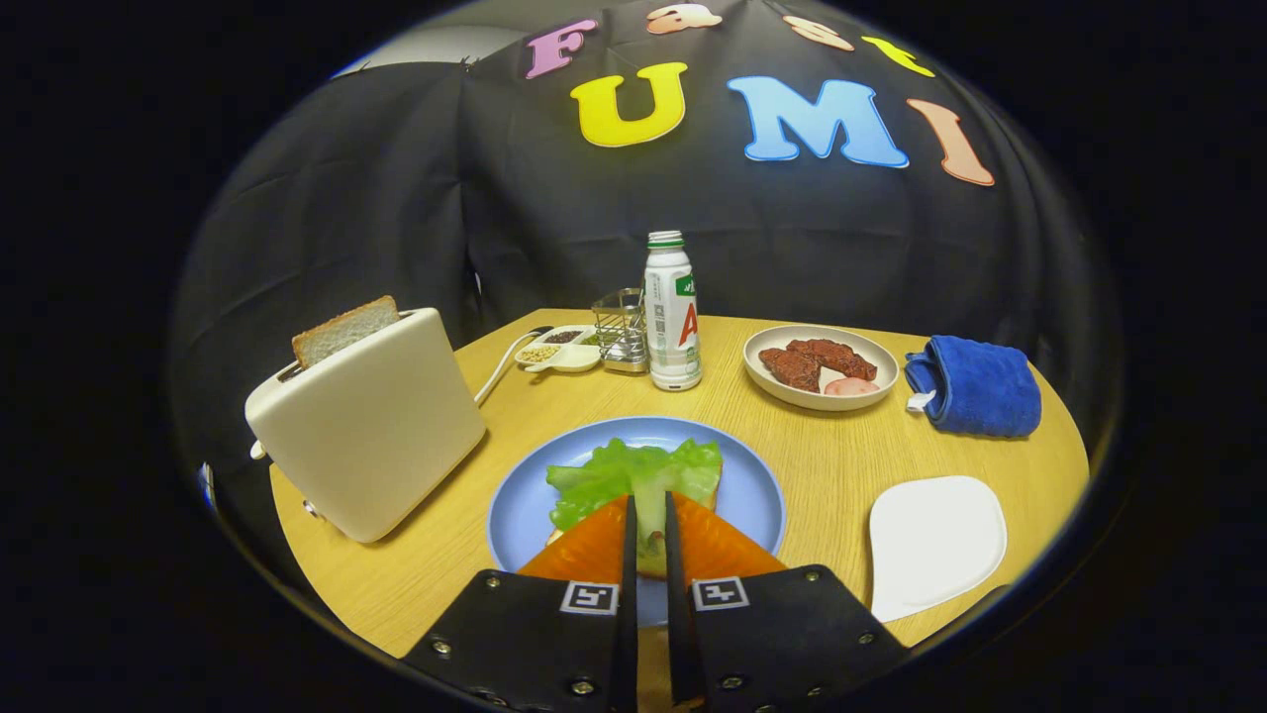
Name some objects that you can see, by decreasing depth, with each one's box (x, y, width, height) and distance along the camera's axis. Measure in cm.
1. white divided dish: [514, 325, 86, 47], 47.8 cm
2. metal wire rack: [592, 287, 57, 85], 41.1 cm
3. brown meat patty: [787, 339, 90, 41], 38.9 cm
4. brown meat patty: [758, 348, 63, 45], 36.0 cm
5. white bottle: [643, 231, 59, 160], 33.7 cm
6. white bowl: [743, 325, 156, 86], 32.1 cm
7. blue plate: [487, 417, 299, 210], 19.8 cm

